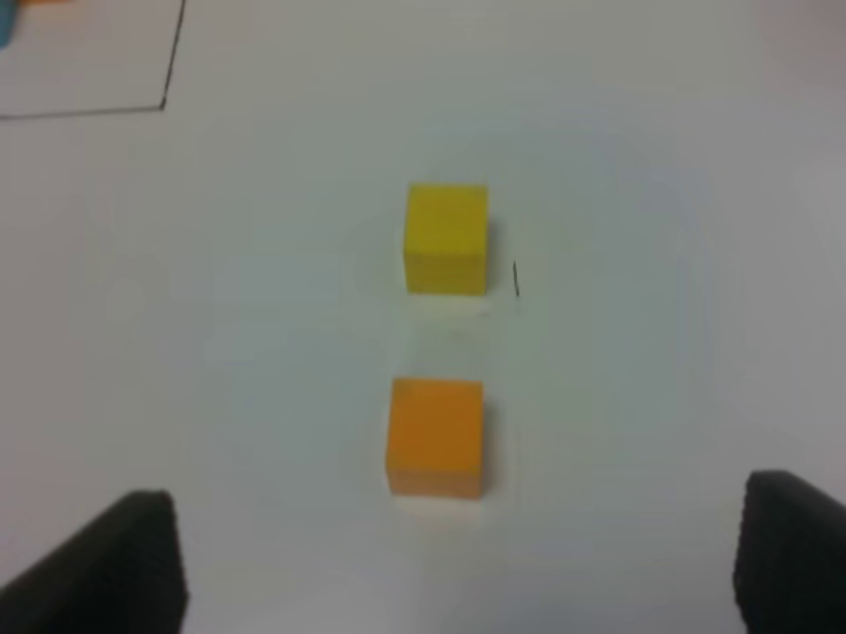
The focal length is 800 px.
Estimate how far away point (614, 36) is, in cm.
44.9
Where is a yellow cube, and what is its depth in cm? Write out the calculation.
Pixel: (444, 251)
Opposite edges: (444, 293), (447, 184)
Size in the image = sqrt((447 - 444)^2 + (293 - 184)^2) = 109 px
Physical size ≈ 4.8 cm
Distance from the camera = focal length * physical size / size in the image = 800 * 4.8 / 109 = 35.2 cm
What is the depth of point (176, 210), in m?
0.40
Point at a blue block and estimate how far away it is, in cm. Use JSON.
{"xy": [7, 20], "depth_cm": 46.3}
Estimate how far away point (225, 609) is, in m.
0.31
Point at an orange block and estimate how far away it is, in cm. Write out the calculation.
Pixel: (432, 458)
Opposite edges: (433, 494), (438, 381)
Size in the image = sqrt((438 - 433)^2 + (494 - 381)^2) = 113 px
Physical size ≈ 4.6 cm
Distance from the camera = focal length * physical size / size in the image = 800 * 4.6 / 113 = 32.6 cm
